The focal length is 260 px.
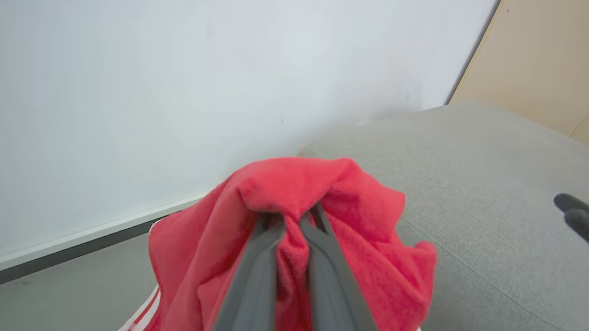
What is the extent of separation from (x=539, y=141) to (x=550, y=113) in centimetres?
80.0

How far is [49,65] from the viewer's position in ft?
1.262

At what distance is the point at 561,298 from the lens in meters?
0.335

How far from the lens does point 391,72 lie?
3.418 feet

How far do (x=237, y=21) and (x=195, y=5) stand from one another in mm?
92

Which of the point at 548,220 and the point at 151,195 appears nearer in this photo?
the point at 548,220

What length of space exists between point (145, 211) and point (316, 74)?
0.598m

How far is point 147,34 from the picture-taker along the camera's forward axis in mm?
454

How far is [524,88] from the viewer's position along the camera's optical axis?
1.320m

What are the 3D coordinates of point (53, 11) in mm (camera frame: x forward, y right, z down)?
(357, -350, -225)

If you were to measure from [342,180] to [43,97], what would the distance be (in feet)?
1.746

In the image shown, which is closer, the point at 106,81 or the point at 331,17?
the point at 106,81

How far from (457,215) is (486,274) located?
0.095m

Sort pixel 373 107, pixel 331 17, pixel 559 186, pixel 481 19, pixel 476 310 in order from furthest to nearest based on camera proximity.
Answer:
1. pixel 481 19
2. pixel 373 107
3. pixel 331 17
4. pixel 559 186
5. pixel 476 310

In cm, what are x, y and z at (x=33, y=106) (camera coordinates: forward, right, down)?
(39.5, -42.1, -9.6)

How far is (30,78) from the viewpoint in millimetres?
377

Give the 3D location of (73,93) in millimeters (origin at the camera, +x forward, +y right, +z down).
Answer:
(424, -373, -123)

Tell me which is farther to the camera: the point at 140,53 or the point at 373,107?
the point at 373,107

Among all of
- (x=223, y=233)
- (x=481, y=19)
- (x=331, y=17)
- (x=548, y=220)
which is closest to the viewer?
(x=223, y=233)

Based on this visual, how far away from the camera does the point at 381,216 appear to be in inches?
3.94

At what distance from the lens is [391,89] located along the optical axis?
111.1 cm

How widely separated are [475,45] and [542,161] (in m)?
1.131

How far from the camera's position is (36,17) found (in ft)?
1.144
